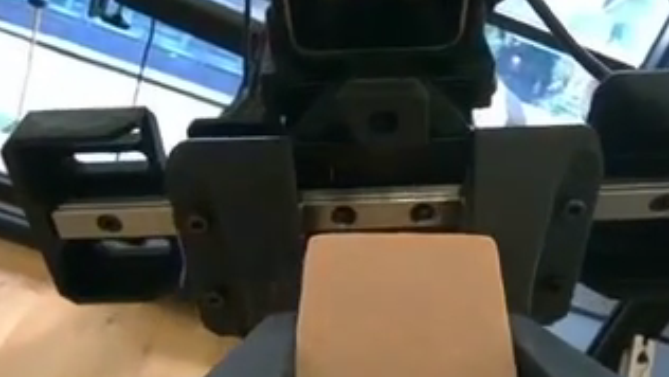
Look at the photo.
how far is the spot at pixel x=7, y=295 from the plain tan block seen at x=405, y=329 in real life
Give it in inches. 20.0
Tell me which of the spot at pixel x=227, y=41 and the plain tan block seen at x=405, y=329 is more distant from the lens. spot at pixel x=227, y=41
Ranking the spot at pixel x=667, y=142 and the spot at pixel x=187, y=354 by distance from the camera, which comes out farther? spot at pixel x=187, y=354
